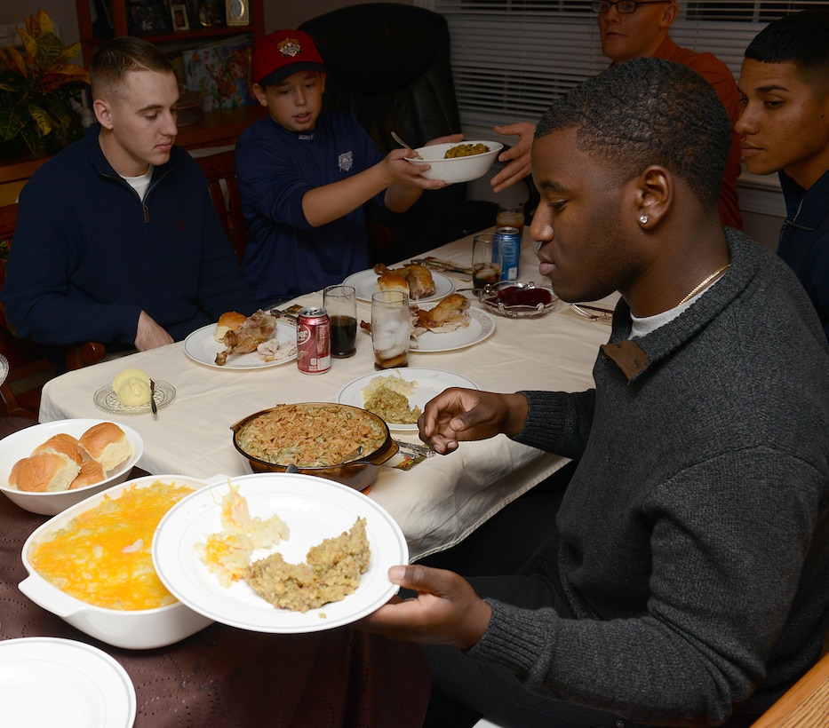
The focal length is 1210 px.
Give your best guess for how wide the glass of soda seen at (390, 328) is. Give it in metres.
0.06
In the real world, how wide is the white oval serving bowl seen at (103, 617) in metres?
0.23
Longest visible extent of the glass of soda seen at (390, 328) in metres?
0.13
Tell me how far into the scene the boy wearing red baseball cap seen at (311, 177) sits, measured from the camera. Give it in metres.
2.77
